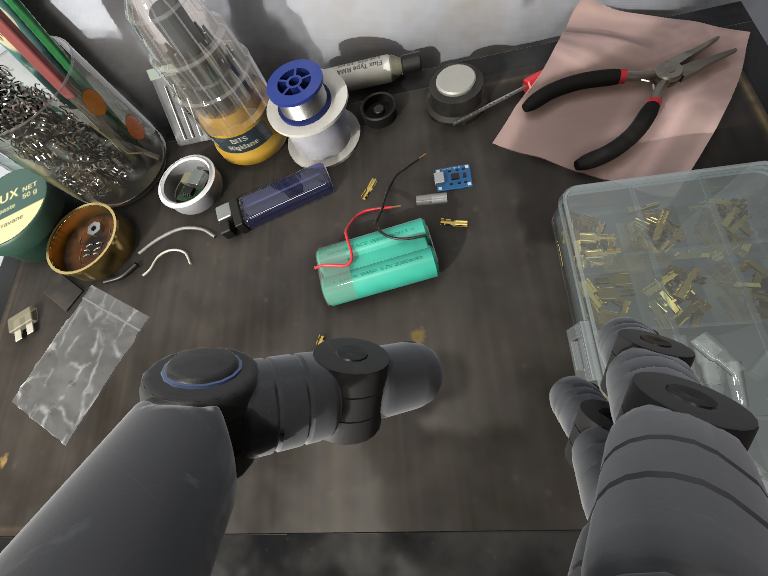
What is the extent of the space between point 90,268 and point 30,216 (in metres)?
0.06

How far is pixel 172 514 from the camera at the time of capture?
0.185 feet

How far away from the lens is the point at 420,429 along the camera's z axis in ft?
0.61

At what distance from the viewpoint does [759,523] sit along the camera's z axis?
5.1 cm

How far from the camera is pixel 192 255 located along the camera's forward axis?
0.25 meters

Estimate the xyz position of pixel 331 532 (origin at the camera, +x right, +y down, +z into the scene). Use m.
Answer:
(-0.026, 0.120, 0.179)

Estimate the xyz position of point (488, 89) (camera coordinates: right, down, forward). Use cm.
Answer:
(7.2, -13.7, 25.1)

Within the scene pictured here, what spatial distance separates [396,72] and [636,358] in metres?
0.24

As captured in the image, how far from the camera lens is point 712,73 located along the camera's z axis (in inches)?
8.71

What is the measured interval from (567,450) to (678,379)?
59 millimetres

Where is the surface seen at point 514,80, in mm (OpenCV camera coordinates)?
(90, -142, 250)

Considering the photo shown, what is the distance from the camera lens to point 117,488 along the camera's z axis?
0.183 ft

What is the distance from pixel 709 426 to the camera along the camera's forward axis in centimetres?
7.1

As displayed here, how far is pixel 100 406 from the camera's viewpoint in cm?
22.7

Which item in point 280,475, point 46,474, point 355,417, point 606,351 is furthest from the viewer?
point 46,474

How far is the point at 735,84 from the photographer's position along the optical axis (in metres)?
0.21

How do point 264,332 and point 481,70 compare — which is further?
point 481,70

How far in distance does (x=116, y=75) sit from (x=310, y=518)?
331mm

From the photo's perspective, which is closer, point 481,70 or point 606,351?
point 606,351

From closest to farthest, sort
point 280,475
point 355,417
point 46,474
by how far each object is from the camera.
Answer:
point 355,417 → point 280,475 → point 46,474

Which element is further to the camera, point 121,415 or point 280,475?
point 121,415

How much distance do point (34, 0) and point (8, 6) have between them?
21mm

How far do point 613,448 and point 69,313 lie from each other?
32.5cm
